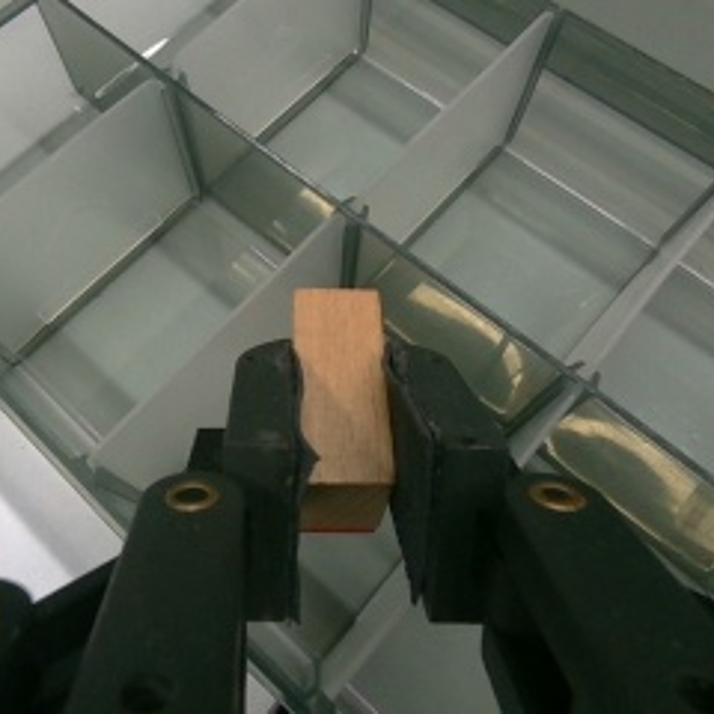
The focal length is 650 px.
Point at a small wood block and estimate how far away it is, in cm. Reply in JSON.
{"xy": [343, 415], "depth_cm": 8.7}
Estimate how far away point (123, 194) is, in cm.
14.2
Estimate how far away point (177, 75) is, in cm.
13.2
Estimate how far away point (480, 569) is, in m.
0.074
